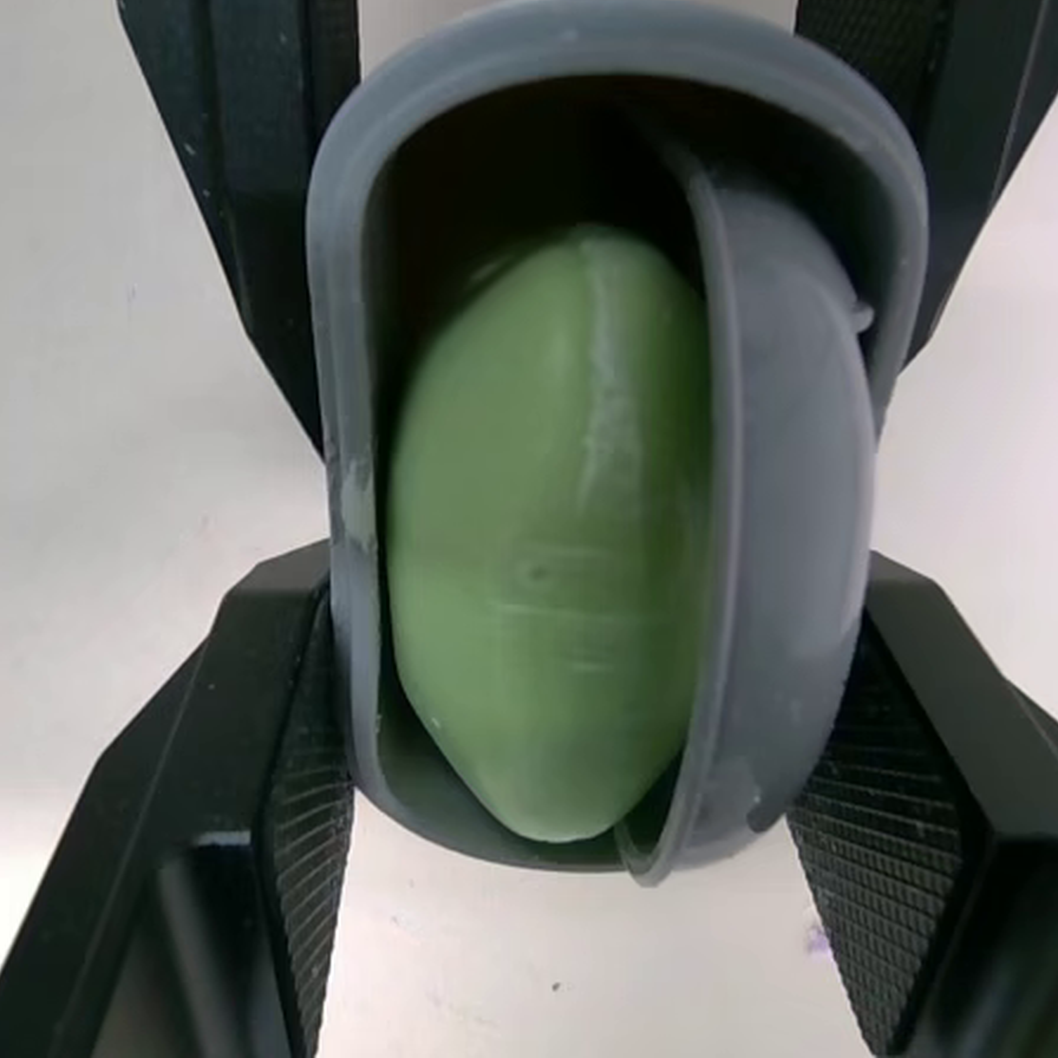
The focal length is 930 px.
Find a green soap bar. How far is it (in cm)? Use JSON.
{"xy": [549, 466], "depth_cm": 5.7}
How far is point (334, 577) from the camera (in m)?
0.07
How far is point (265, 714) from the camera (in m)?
0.06
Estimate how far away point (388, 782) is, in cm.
7.5
